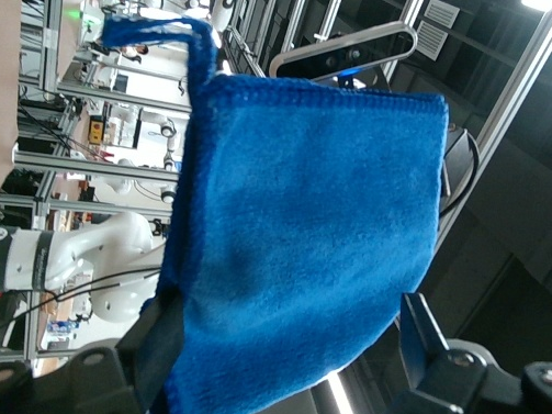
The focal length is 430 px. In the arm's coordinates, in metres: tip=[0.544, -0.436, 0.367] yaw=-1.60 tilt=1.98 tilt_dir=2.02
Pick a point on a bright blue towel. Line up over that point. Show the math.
Bright blue towel: at (304, 223)
Going straight down, the gripper lands at: (249, 323)
Error right in the image ≈ 0.013 m
Error up in the image ≈ -0.036 m (measured in the arm's xy plane; from this camera angle, the point appears above the landing spot)
Image right, in the arm's axes = (cos(yaw), sin(yaw)) = (cos(-1.60), sin(-1.60)) = (-0.029, -1.000)
Image up, in the arm's axes = (-sin(yaw), cos(yaw)) = (1.000, -0.029)
Move = error right * image right + error up * image up = 0.013 * (-0.029, -1.000) + (-0.036) * (1.000, -0.029) = (-0.036, -0.012) m
New position = tip + move = (0.544, -0.436) + (-0.036, -0.012) = (0.508, -0.448) m
Length of the move = sqrt((-0.036)^2 + (-0.012)^2) = 0.038 m
Lined up to begin with (within 0.02 m)? 0.038 >= 0.02, so no
